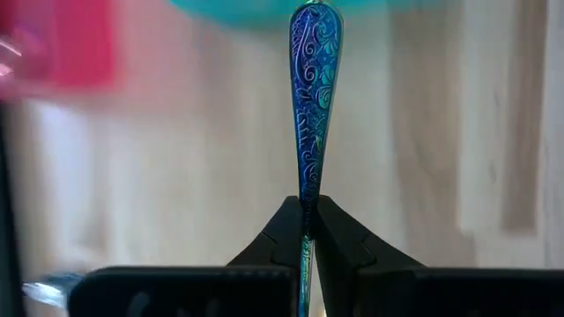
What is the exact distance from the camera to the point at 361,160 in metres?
0.19

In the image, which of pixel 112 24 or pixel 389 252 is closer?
pixel 389 252

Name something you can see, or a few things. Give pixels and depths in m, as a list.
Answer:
- iridescent spoon [313,98]: 0.088 m

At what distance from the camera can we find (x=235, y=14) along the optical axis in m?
0.20

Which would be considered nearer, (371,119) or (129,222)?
(371,119)

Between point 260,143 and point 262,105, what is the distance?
28mm

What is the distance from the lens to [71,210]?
0.830 ft

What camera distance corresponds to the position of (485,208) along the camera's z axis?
179 mm

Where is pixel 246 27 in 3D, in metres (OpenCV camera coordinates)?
(-0.027, -0.096, 0.204)

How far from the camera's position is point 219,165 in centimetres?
21.8

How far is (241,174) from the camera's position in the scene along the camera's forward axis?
0.21 meters

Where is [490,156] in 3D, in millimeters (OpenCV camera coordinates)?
(128, -3, 176)

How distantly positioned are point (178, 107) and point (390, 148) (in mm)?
160

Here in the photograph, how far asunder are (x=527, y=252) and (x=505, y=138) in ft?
0.24

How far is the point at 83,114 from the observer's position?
241 millimetres

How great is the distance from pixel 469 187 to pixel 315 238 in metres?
0.14

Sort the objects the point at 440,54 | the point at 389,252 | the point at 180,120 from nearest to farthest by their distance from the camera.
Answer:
the point at 389,252
the point at 440,54
the point at 180,120

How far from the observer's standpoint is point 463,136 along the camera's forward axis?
17.8cm
